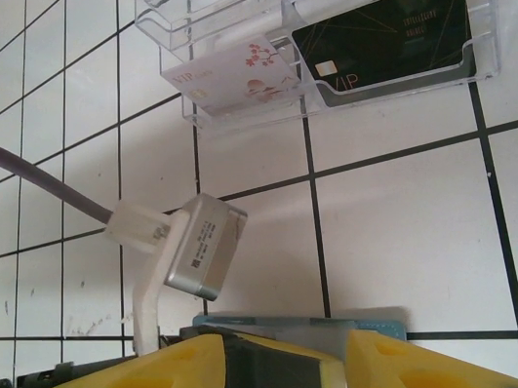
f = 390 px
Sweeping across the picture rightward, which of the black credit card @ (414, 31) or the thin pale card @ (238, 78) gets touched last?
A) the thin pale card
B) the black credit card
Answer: B)
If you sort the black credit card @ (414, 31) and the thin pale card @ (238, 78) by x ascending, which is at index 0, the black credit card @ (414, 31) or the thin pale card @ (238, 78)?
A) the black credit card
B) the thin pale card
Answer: B)
